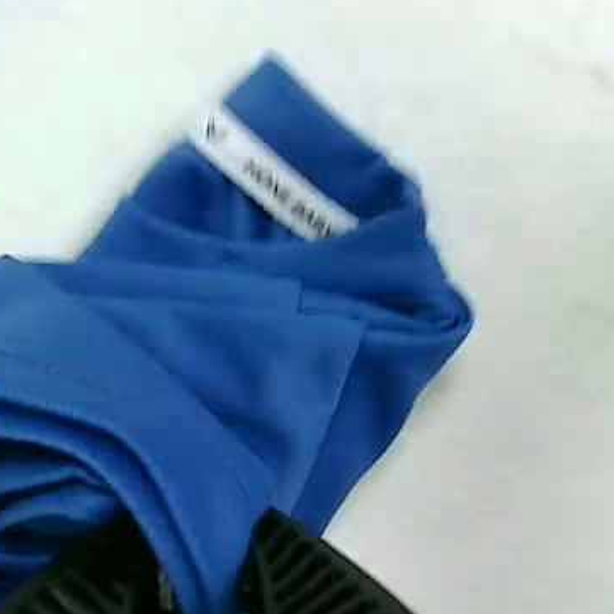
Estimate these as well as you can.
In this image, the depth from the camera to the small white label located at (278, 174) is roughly nineteen centimetres.
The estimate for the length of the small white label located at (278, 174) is four centimetres.
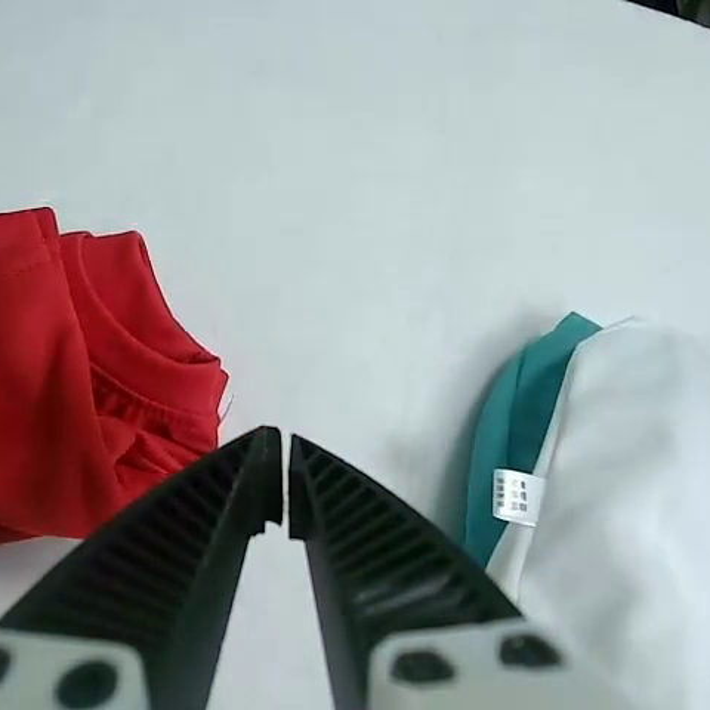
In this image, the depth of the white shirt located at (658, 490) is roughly nineteen centimetres.
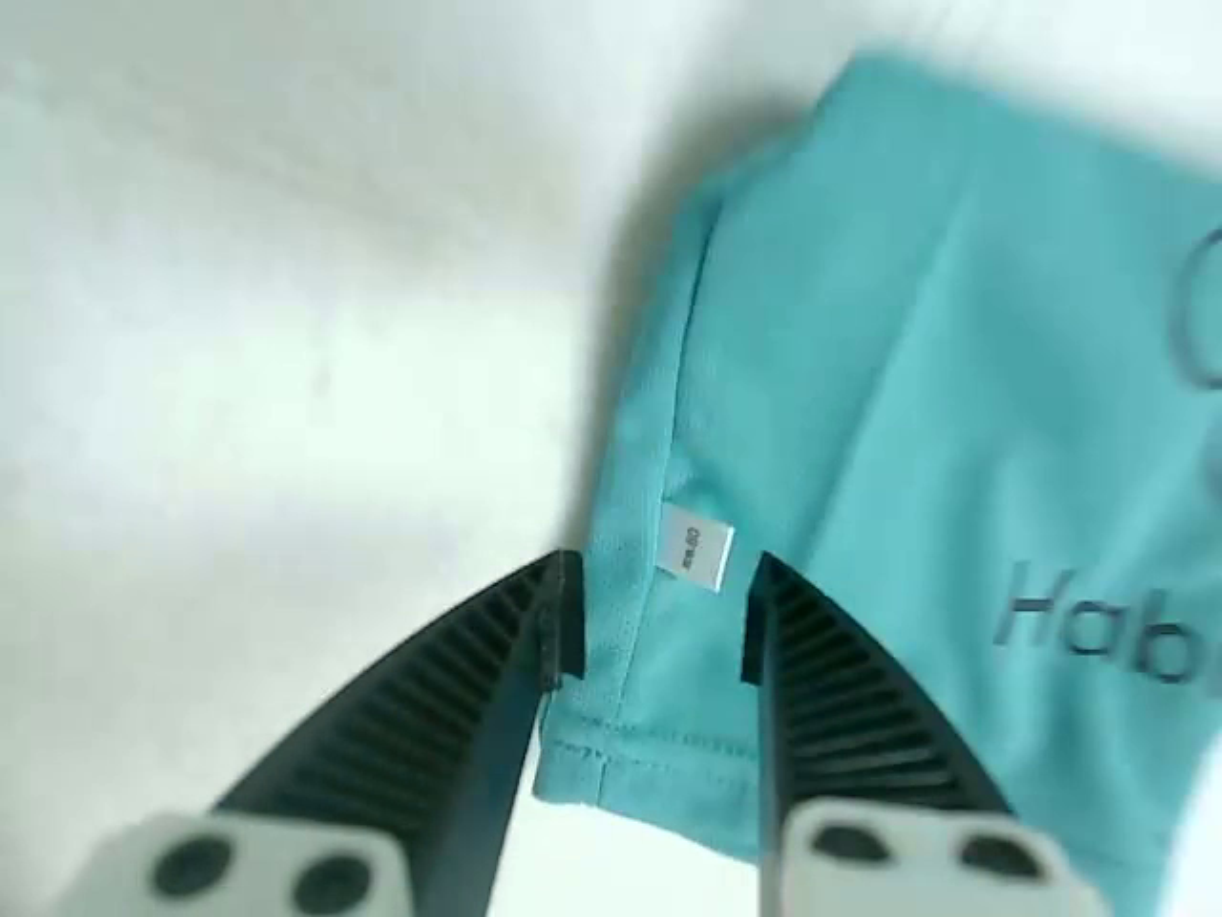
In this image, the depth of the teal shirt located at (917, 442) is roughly sixteen centimetres.
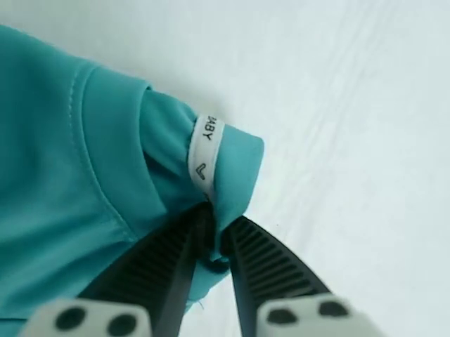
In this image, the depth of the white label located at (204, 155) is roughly twelve centimetres.
